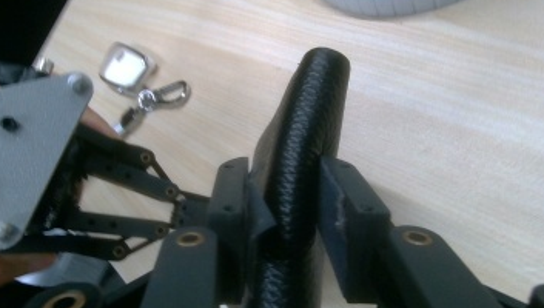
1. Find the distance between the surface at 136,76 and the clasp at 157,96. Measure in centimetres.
3.3 cm.
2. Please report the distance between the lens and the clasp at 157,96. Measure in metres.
0.279 m.
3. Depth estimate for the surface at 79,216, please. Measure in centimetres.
15.0 cm.
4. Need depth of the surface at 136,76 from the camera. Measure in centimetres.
29.2 cm.
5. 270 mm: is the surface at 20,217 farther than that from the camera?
No.
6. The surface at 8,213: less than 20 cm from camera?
Yes.
